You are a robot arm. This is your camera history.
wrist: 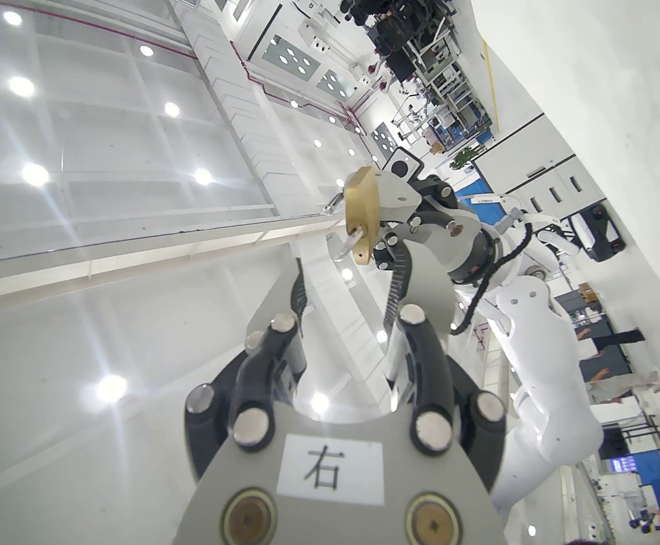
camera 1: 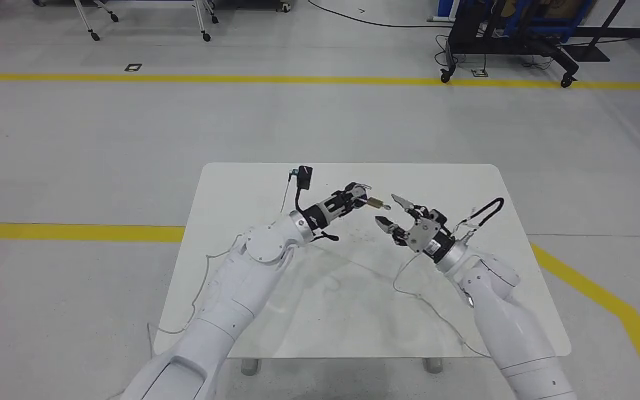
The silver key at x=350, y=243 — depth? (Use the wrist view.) Approx. 17.4 cm.
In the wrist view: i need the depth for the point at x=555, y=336 Approx. 30.4 cm.
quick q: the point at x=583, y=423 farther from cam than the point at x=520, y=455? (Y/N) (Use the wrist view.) N.
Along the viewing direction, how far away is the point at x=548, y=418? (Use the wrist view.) Approx. 32.4 cm.
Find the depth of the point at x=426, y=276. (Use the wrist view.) Approx. 11.3 cm.
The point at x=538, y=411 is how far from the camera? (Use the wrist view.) Approx. 34.2 cm.
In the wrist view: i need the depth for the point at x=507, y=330 Approx. 33.1 cm.
